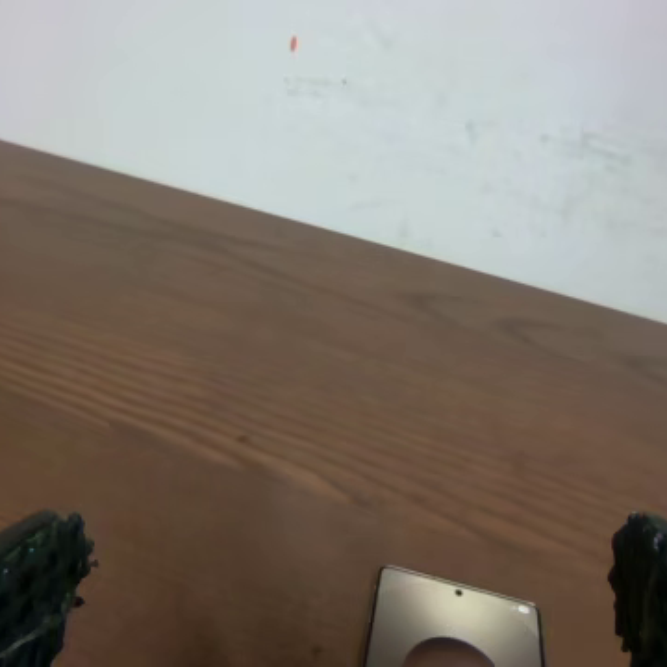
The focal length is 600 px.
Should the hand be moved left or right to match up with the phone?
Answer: Right
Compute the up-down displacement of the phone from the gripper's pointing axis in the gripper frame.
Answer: Down by 15.8 centimeters
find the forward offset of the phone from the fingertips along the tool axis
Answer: About 11.0 centimeters
